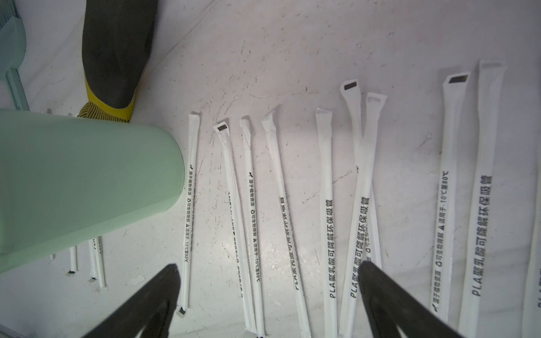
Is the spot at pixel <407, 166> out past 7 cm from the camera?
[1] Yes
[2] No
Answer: [1] Yes
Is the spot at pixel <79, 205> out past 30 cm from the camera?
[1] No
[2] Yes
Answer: [1] No
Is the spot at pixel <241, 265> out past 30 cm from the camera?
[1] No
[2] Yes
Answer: [1] No
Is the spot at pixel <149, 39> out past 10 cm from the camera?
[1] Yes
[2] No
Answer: [1] Yes
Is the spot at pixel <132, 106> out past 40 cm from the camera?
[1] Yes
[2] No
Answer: [2] No
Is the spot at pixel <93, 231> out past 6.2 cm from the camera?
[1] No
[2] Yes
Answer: [2] Yes
